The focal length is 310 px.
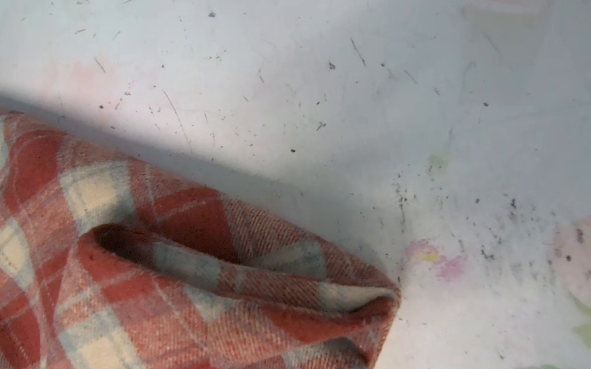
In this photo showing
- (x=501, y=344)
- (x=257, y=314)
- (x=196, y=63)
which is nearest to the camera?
(x=257, y=314)

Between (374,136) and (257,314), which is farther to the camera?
(374,136)

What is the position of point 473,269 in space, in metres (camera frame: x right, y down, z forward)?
(0.086, 0.040, 0.162)

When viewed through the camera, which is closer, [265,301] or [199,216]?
[265,301]

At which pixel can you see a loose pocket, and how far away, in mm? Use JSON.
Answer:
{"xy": [210, 267], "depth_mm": 138}

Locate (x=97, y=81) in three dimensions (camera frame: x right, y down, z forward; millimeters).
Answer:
(-158, -76, 235)

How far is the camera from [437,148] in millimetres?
173

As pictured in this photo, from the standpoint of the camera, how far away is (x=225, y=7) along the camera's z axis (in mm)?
214

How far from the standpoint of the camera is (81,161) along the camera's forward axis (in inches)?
7.10

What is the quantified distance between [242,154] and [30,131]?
0.158 meters

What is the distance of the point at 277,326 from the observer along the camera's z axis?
124 mm

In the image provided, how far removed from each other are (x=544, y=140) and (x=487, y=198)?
0.033 metres

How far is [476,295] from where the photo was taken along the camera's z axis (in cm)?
16.0

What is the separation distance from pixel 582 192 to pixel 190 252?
18.1cm

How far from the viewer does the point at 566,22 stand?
0.556 feet

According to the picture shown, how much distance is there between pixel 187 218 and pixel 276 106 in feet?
0.278

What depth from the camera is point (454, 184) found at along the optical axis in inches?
6.66

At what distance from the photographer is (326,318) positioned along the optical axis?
0.130 metres
